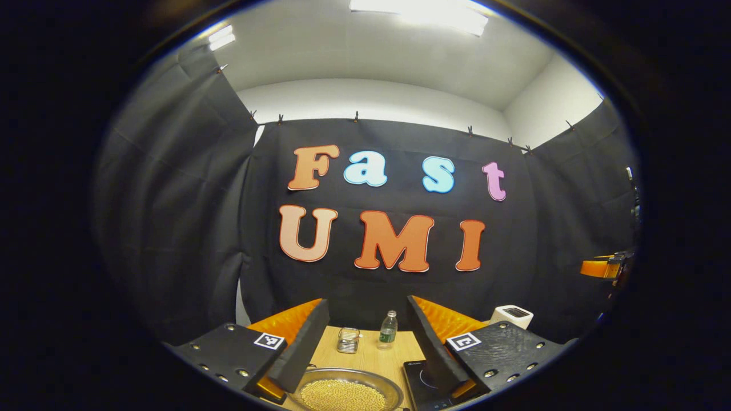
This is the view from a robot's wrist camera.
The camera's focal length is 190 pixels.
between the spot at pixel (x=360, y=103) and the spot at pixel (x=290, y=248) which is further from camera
My answer is the spot at pixel (x=360, y=103).

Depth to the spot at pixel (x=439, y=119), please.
115.7 centimeters.

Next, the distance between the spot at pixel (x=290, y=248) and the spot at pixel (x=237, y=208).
approx 40.7 centimeters

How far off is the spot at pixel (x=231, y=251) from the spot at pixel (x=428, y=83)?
Close to 210.5 centimeters.

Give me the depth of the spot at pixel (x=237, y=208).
Depth: 85.3 centimeters.

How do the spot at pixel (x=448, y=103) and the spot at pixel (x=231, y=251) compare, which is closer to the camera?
The closer one is the spot at pixel (x=231, y=251).

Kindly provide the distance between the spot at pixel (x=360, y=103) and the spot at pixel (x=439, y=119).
Estimated: 63.0 centimeters.

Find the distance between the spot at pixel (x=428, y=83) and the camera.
The spot at pixel (x=428, y=83) sits about 124.3 centimeters away.

